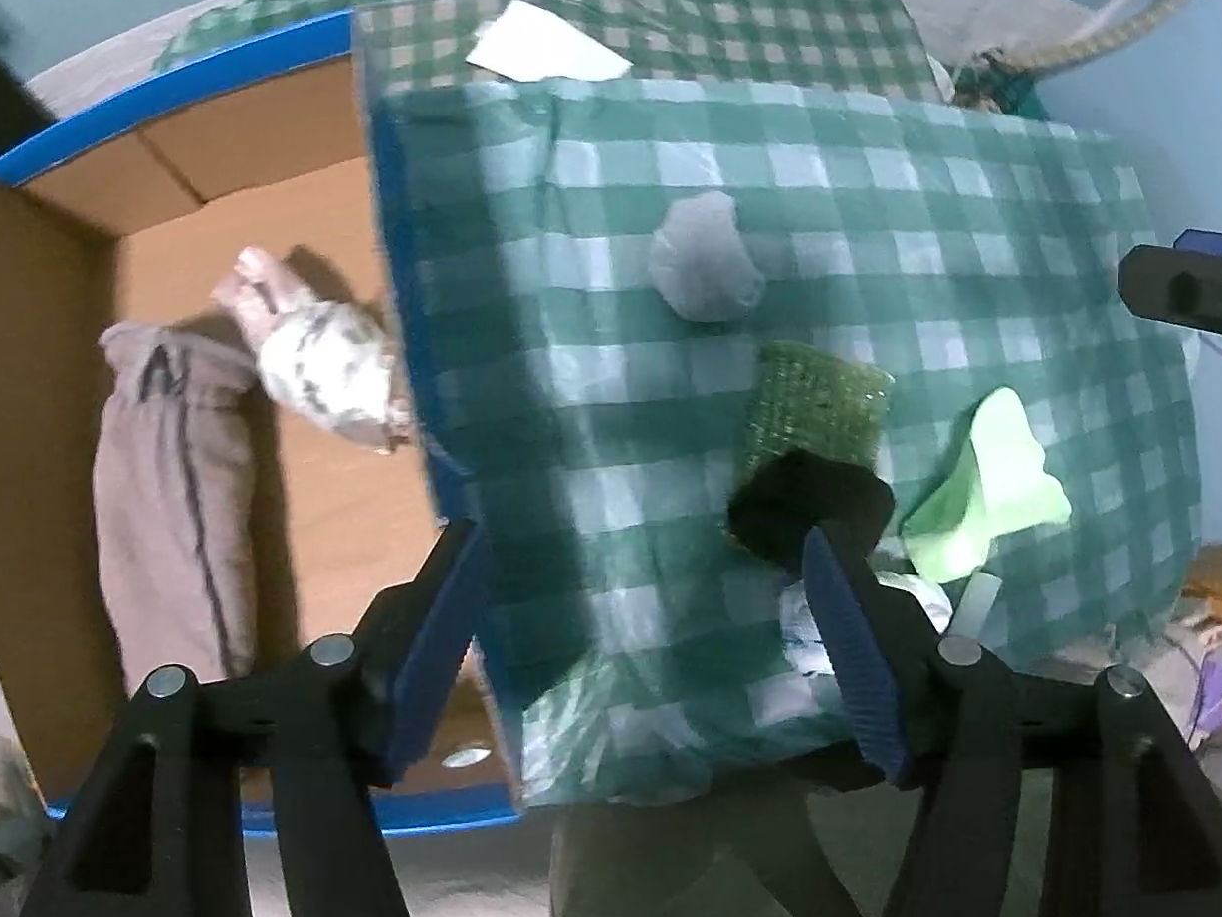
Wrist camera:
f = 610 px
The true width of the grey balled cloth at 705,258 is 2 in.
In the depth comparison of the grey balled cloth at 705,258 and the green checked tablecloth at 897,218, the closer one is the grey balled cloth.
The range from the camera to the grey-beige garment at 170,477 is 8 in.
